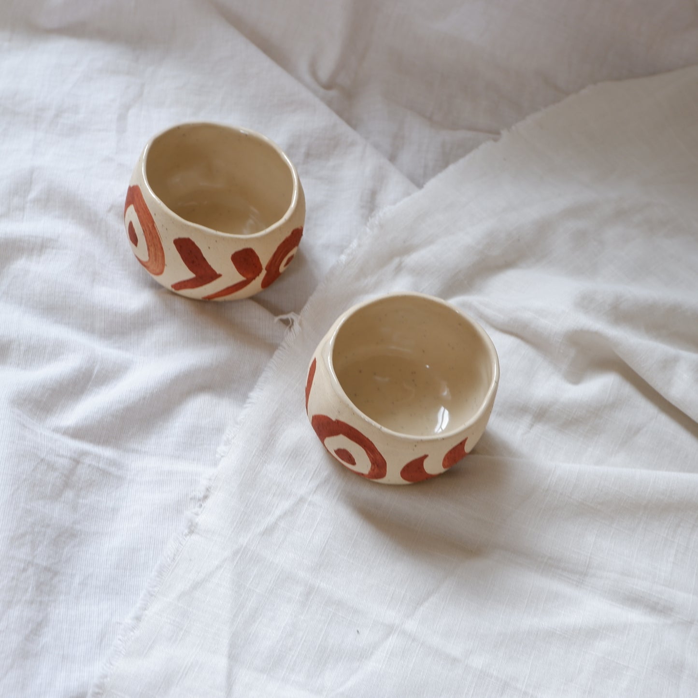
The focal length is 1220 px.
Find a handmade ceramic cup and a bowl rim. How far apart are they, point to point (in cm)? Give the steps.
Handmade ceramic cup: at (402, 388), depth ~ 61.0 cm
Bowl rim: at (403, 434), depth ~ 53.8 cm
Gap in the image plane ~ 1.9 cm
Depth gap = 61.0 - 53.8 = 7.2 cm
Distance = sqrt(gap in the image plane**2 + depth gap**2) = sqrt(1.9**2 + 7.2**2) = 7.4 cm
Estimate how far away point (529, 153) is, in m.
0.696
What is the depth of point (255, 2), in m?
0.730
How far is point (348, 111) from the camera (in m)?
0.742
